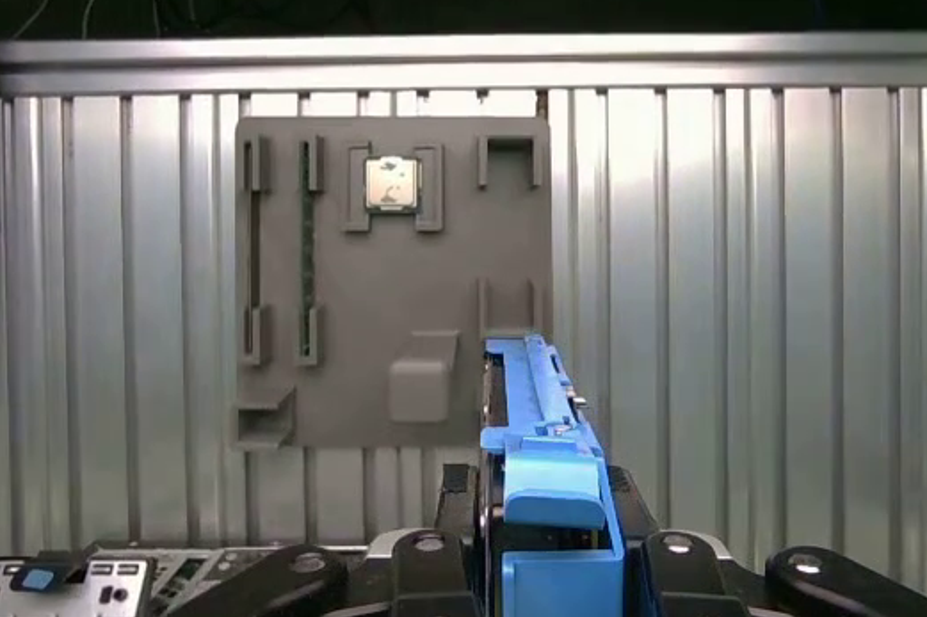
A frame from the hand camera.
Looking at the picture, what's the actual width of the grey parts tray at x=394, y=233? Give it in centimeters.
20.2 centimetres

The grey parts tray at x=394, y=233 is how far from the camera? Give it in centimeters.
46.2 centimetres

